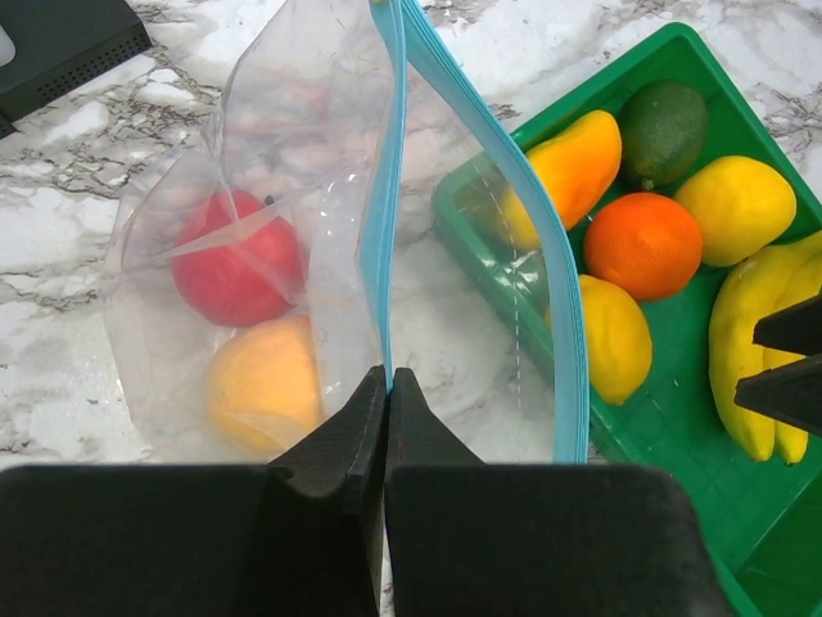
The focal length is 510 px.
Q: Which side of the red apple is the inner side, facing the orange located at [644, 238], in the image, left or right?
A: right
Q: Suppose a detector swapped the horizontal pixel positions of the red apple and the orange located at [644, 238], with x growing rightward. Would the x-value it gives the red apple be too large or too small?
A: too large
